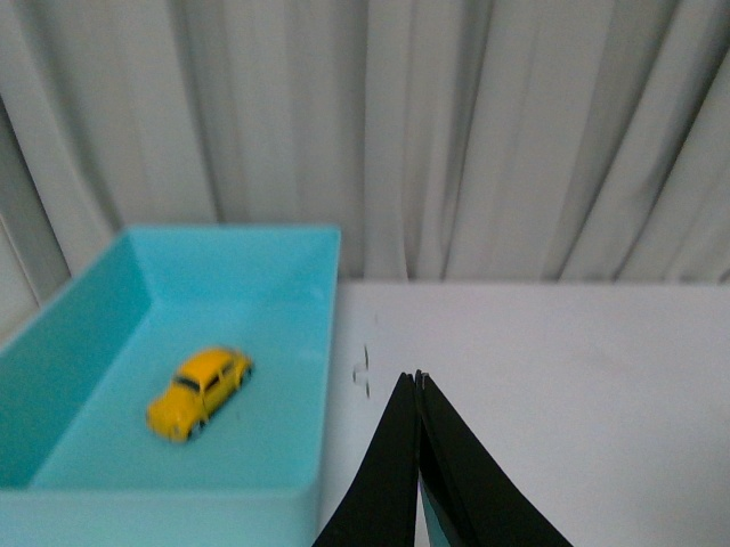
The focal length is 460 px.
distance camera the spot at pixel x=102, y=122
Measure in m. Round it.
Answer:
0.49m
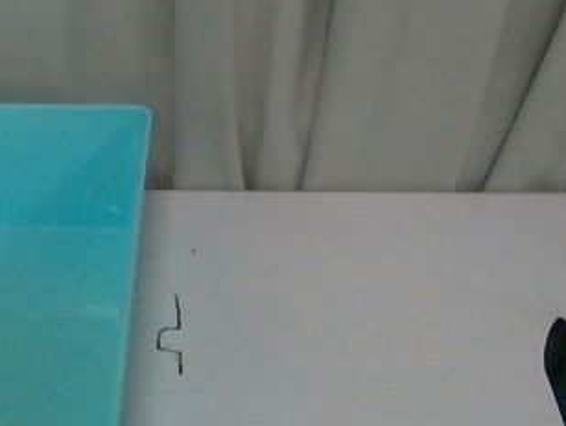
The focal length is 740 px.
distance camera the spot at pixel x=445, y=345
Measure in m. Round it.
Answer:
0.49m
